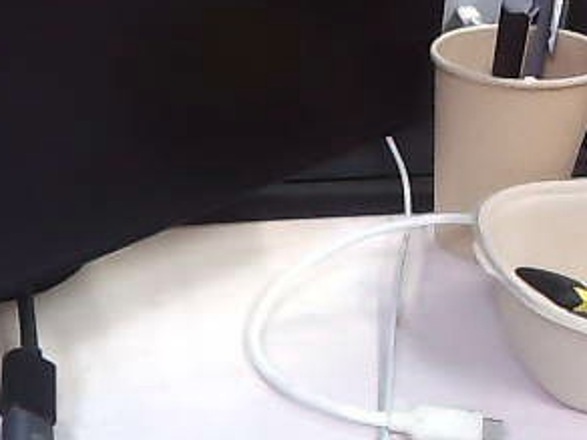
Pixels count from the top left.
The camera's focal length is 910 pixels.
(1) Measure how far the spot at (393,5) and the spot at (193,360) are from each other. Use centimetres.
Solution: 16.9 centimetres
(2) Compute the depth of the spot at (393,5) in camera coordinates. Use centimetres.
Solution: 39.2 centimetres
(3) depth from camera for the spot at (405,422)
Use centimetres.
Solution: 32.1 centimetres
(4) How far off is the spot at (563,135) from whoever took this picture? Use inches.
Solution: 15.7 inches
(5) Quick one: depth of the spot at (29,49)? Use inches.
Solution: 11.3 inches
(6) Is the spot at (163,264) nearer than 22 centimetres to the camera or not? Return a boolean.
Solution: False
